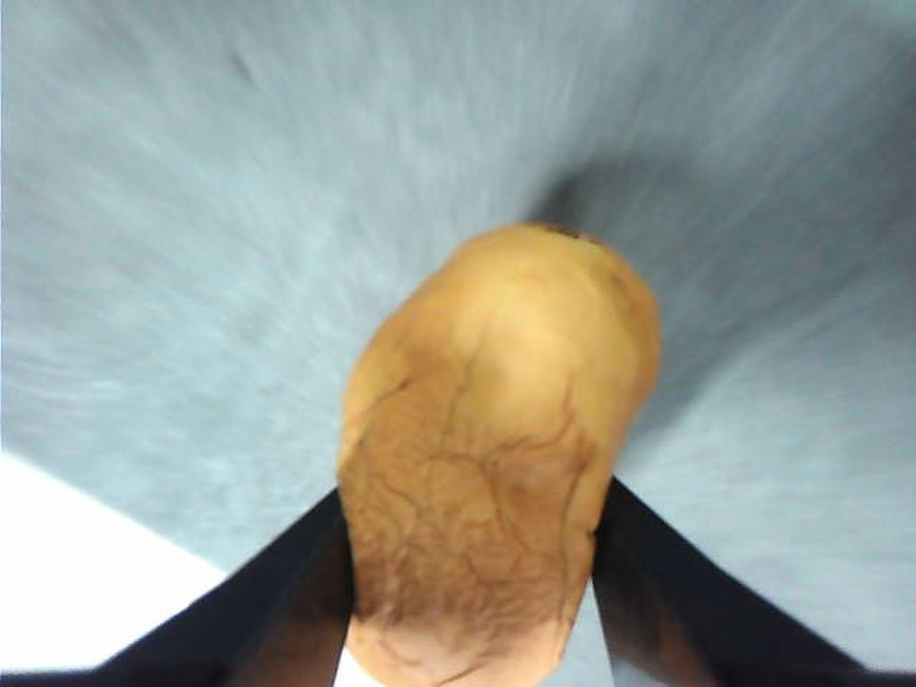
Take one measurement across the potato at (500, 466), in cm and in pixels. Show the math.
Physical size ≈ 4.5 cm
Endpoints: (343, 415), (603, 501)
Size in pixels = √((603 - 343)² + (501 - 415)²) = 274 px
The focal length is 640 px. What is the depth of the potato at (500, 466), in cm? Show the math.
Distance = focal length · physical size / size in pixels = 640 · 4.5 / 274 = 10.5 cm
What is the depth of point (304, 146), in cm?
16.9
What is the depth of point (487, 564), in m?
0.10
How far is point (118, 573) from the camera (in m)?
0.23
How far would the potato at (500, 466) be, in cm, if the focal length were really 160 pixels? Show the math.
Distance = focal length · physical size / size in pixels = 160 · 4.5 / 274 = 2.6 cm
